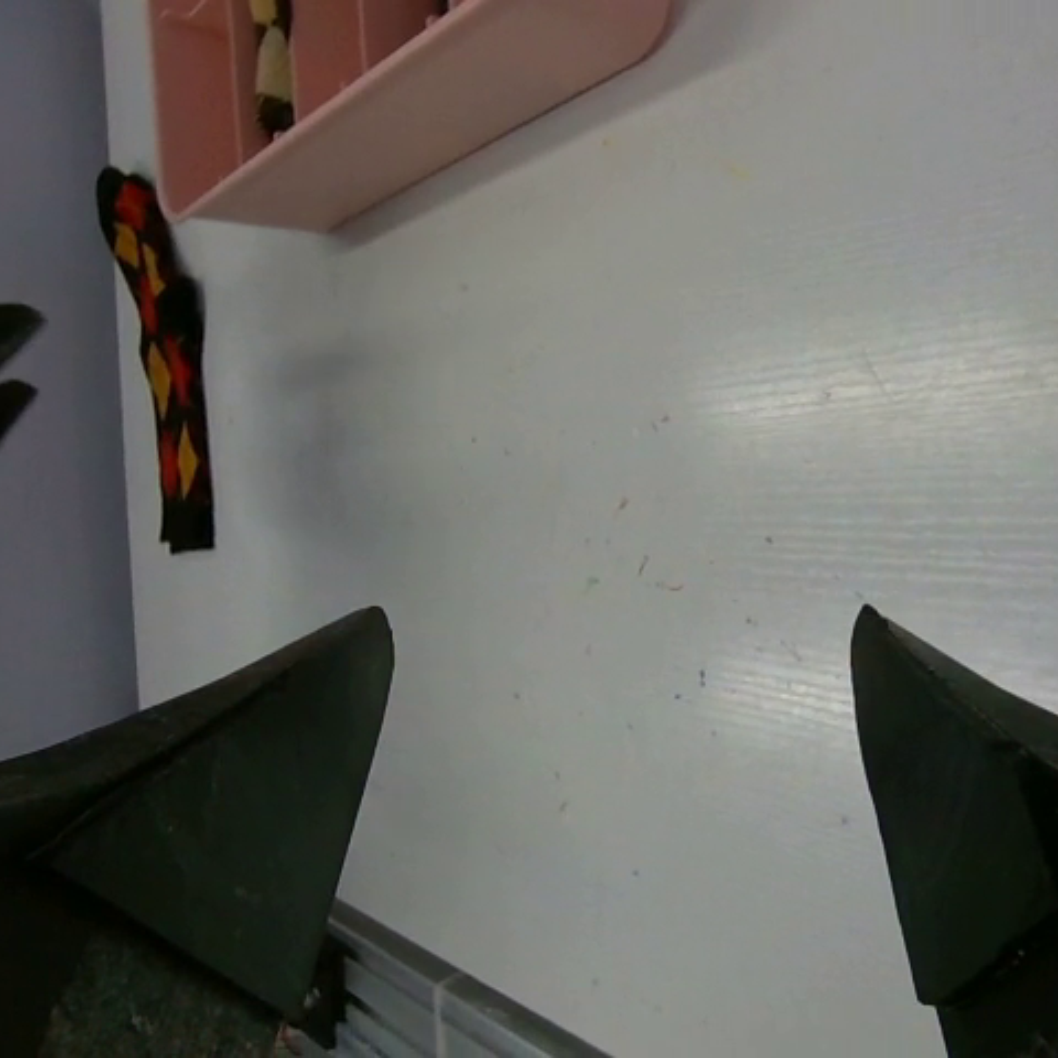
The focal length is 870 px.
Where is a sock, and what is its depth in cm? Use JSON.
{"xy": [133, 221], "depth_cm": 67.3}
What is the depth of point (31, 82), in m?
0.737
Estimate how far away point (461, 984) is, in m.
0.461
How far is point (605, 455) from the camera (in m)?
0.370
